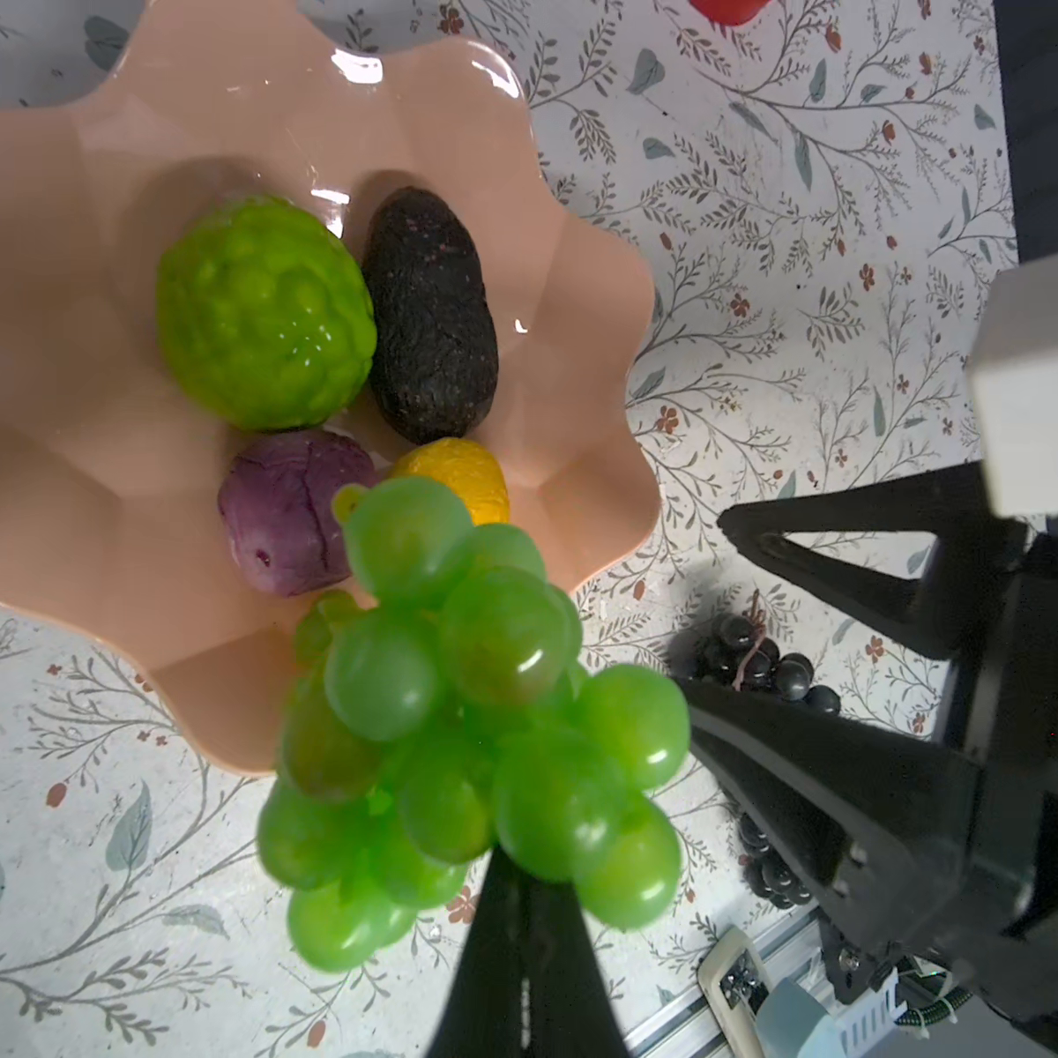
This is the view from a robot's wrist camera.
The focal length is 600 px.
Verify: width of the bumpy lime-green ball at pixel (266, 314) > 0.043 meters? Yes.
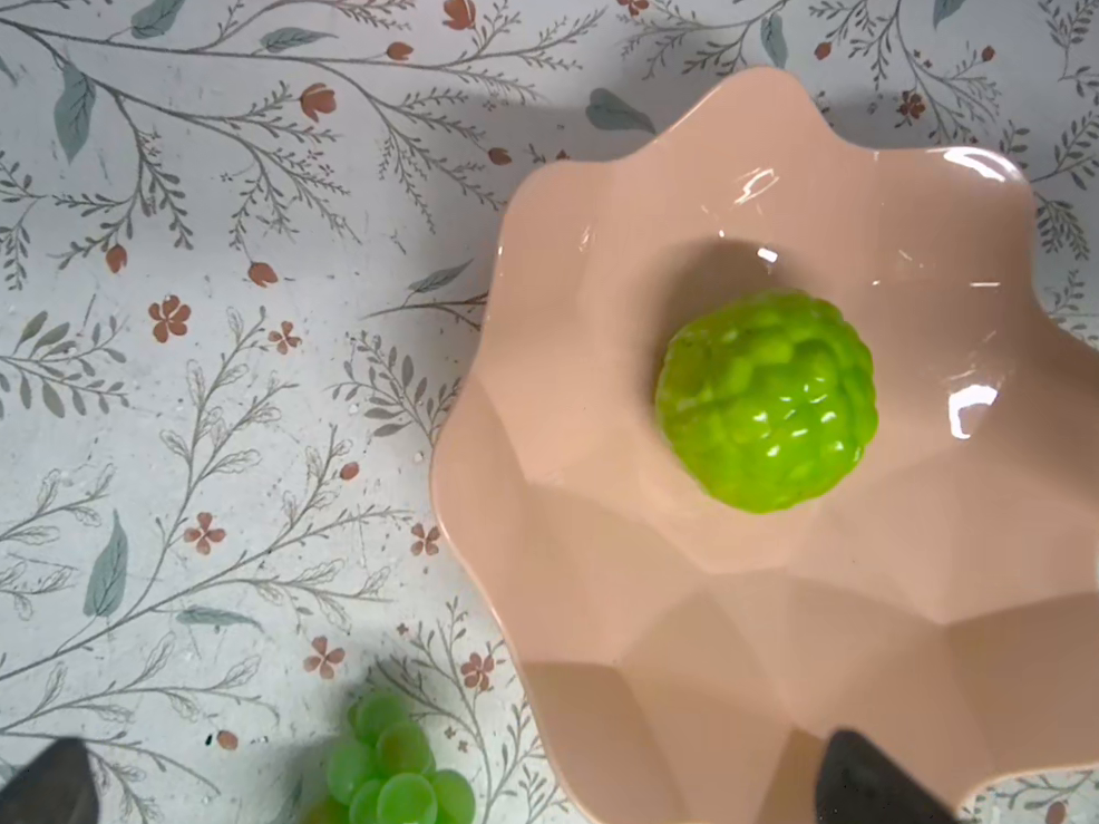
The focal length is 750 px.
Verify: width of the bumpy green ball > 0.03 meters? Yes.
